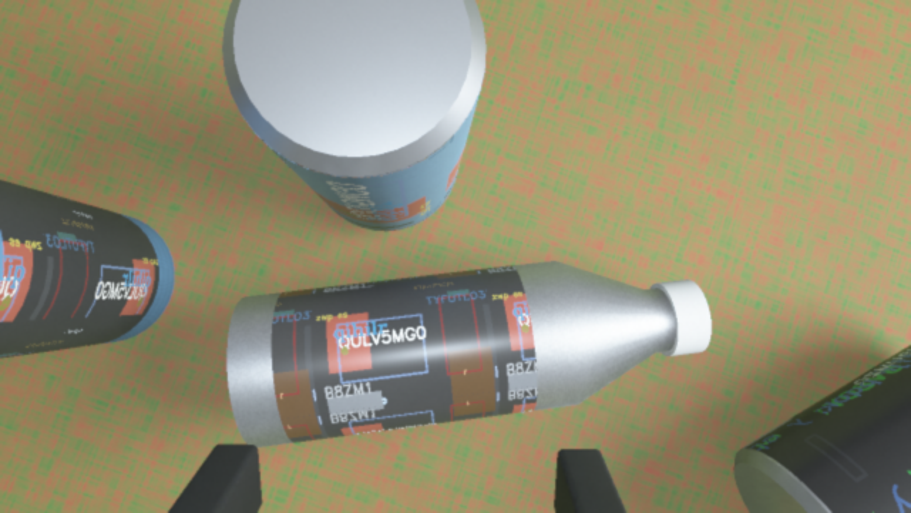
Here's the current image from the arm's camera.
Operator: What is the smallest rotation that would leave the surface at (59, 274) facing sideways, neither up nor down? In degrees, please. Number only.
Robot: 0
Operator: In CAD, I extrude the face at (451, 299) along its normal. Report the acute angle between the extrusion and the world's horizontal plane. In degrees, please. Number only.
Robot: 51
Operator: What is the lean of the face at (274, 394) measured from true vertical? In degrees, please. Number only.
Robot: 77
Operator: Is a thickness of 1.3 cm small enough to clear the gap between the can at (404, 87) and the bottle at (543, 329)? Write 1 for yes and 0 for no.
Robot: 1
